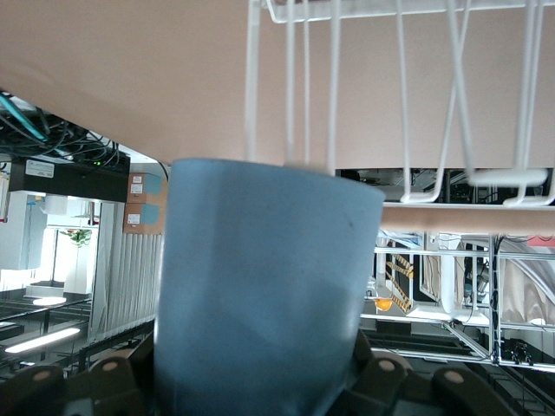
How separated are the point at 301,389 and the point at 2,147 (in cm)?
68.6

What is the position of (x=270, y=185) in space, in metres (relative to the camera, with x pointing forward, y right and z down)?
(0.110, -0.003, -0.009)

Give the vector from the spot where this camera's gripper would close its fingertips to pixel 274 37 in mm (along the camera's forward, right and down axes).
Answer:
(143, 5, -222)

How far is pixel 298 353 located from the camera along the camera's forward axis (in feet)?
0.387

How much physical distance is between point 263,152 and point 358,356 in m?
0.629

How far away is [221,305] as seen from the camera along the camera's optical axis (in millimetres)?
114

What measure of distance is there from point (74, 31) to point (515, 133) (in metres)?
0.605

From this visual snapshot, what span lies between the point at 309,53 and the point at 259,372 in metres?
0.304

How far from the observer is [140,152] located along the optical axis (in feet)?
2.508

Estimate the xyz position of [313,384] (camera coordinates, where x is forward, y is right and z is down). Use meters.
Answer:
(0.124, 0.012, 0.064)

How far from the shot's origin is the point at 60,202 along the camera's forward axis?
0.750 meters

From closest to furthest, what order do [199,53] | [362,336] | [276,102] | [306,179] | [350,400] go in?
[350,400], [306,179], [362,336], [199,53], [276,102]

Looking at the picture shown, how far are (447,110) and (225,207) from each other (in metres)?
0.443

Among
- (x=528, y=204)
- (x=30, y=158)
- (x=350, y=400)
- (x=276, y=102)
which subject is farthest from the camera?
(x=30, y=158)

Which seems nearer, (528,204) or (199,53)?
(528,204)

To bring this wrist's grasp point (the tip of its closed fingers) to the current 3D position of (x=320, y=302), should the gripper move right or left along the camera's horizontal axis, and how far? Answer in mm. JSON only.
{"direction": "right", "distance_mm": 25}

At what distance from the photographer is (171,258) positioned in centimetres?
12.6

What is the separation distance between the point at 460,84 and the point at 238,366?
374 mm

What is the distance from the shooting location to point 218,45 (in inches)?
12.77

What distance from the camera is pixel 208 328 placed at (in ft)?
0.382

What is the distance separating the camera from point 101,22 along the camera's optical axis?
0.960 ft

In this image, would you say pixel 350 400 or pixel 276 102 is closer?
pixel 350 400

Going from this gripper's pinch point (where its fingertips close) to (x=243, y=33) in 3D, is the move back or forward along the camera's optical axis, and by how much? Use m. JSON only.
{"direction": "forward", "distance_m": 0.138}

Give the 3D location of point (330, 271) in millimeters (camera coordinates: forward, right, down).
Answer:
(119, 18, 21)

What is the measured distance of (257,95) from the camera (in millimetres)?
436

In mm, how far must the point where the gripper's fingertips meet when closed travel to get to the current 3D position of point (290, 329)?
55

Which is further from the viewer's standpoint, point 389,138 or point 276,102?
point 389,138
